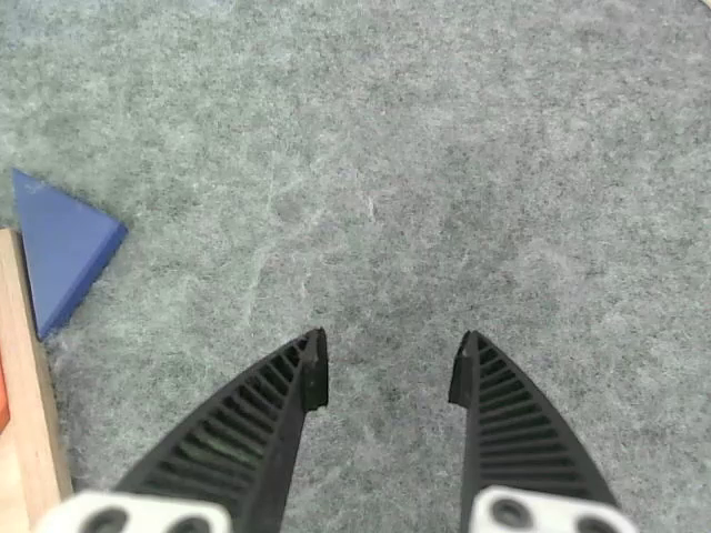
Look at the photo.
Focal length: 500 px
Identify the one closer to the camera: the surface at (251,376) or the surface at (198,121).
surface at (251,376)
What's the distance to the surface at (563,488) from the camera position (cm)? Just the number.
8.3
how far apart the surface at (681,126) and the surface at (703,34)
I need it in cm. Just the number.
5.6
